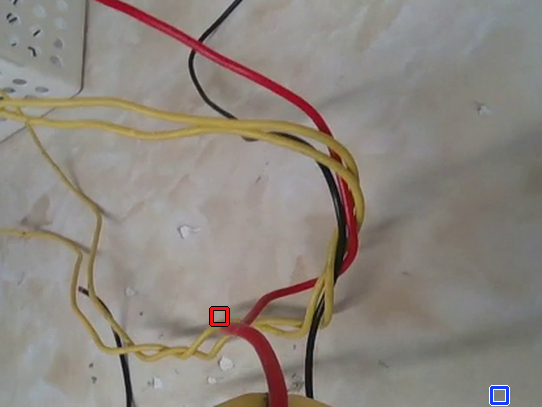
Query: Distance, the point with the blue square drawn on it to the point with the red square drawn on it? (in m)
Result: 0.126 m.
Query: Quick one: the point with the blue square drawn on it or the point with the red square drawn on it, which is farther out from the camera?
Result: The point with the red square drawn on it.
